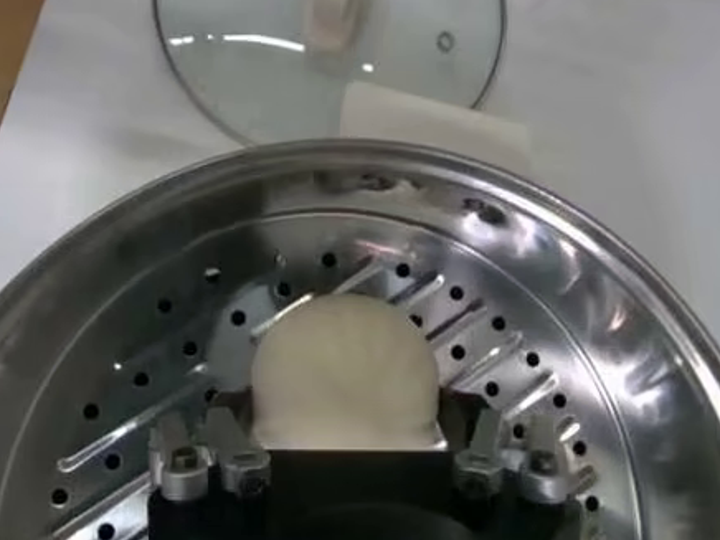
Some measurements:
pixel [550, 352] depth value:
10 inches
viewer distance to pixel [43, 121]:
15 inches
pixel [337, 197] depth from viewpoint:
9 inches
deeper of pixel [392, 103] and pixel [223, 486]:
pixel [392, 103]
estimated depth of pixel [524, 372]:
10 inches
